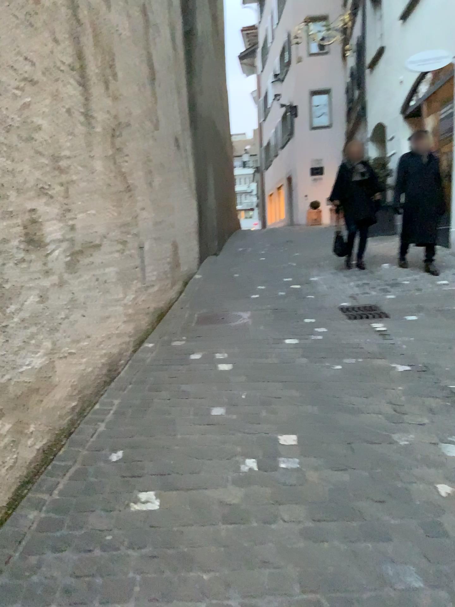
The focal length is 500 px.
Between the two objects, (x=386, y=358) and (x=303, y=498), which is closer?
(x=303, y=498)

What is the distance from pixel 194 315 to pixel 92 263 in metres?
1.94

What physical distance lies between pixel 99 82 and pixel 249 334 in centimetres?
213

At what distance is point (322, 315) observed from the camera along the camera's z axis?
15.0ft

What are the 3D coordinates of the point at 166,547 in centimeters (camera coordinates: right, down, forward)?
(-21, 85, 172)

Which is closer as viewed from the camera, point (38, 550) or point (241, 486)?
point (38, 550)

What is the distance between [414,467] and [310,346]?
1652 mm

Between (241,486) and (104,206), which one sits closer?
(241,486)

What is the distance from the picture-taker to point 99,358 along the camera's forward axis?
299 cm

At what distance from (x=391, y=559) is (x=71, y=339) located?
1752mm

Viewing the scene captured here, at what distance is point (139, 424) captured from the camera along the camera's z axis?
2.59 metres

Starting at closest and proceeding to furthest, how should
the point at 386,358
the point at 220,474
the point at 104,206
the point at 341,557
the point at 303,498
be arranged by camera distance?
the point at 341,557 < the point at 303,498 < the point at 220,474 < the point at 104,206 < the point at 386,358

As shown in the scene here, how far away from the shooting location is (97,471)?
2.16 m

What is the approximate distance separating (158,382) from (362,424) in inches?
50.4

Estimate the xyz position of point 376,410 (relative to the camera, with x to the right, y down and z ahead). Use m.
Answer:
(0.80, 0.60, 2.69)

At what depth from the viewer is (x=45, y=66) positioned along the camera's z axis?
8.00ft

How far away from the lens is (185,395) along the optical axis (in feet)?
9.64

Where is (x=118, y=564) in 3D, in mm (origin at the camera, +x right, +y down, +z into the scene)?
(-353, 875, 1652)

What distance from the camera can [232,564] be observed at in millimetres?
1644

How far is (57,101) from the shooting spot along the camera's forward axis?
8.37 feet

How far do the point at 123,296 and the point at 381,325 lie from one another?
214cm

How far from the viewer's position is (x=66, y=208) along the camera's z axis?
2.61 m

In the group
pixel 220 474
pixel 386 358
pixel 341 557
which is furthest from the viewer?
pixel 386 358
